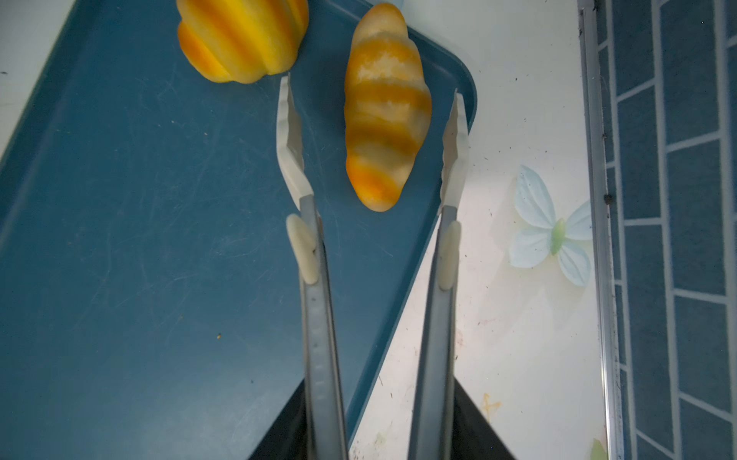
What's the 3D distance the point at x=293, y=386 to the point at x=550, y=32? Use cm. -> 35.7 cm
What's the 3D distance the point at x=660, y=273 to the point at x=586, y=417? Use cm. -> 15.2 cm
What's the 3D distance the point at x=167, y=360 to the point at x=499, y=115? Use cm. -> 31.5 cm
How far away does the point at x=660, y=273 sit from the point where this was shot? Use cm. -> 25.6 cm
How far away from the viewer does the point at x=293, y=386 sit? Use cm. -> 19.5 cm
